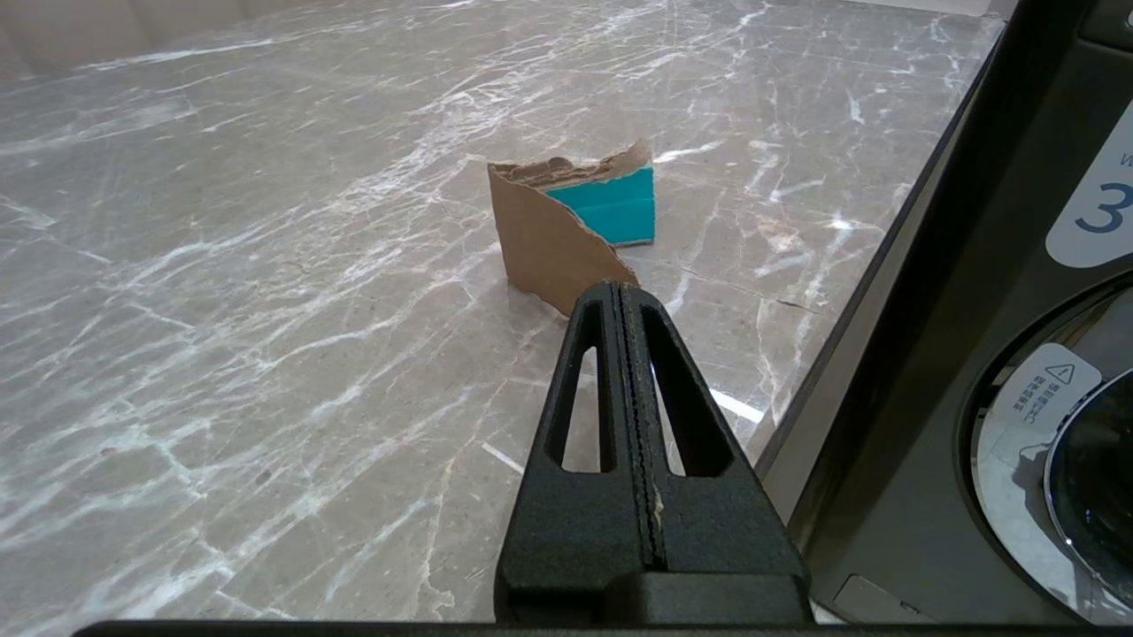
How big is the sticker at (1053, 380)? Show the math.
Actual span ≈ 9.1 cm
Endpoints: (1012, 425), (1077, 355)
Span in the image = √((1077 - 1012)² + (425 - 355)²) = 96 px
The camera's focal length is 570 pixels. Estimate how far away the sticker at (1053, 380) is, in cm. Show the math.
Depth = focal length × actual span / span in the image = 570 × 9.1 / 96 = 54.0 cm
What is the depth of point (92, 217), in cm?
26.3
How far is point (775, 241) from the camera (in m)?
0.222
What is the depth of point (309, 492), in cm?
14.5
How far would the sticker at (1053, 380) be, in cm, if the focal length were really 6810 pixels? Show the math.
Depth = focal length × actual span / span in the image = 6810 × 9.1 / 96 = 645.5 cm
